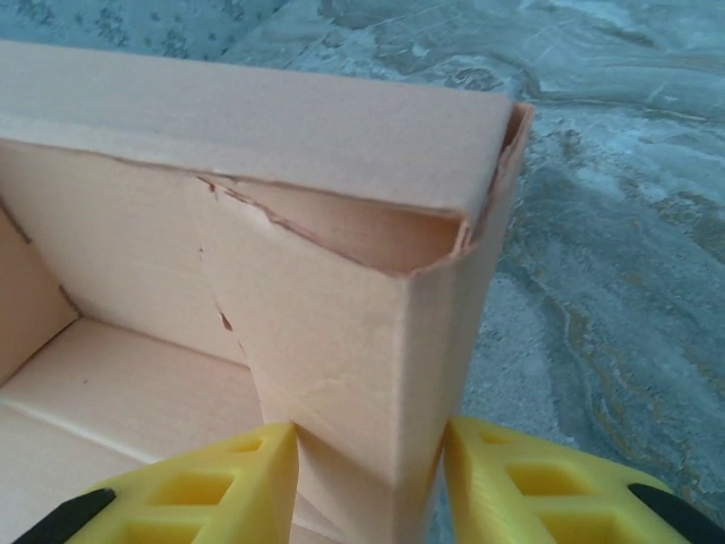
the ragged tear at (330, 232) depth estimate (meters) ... 0.064
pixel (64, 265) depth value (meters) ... 0.142
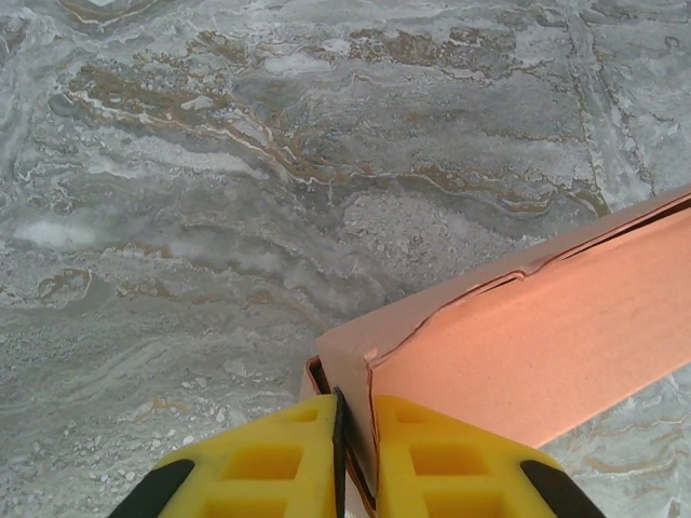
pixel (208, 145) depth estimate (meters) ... 0.223
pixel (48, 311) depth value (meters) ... 0.183
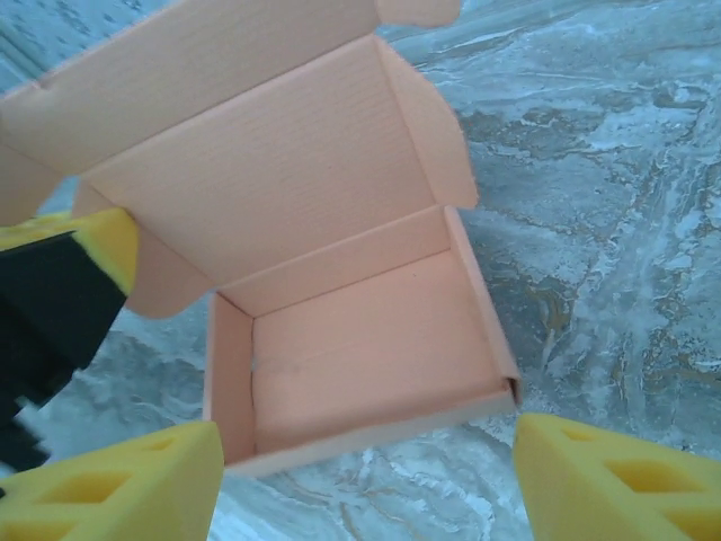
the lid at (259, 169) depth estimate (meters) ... 0.202
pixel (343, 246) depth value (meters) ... 0.252
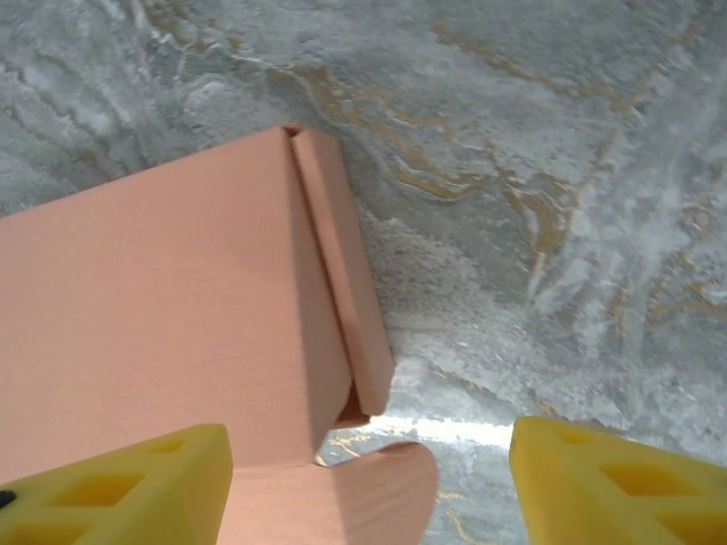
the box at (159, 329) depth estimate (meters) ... 0.144
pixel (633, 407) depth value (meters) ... 0.172
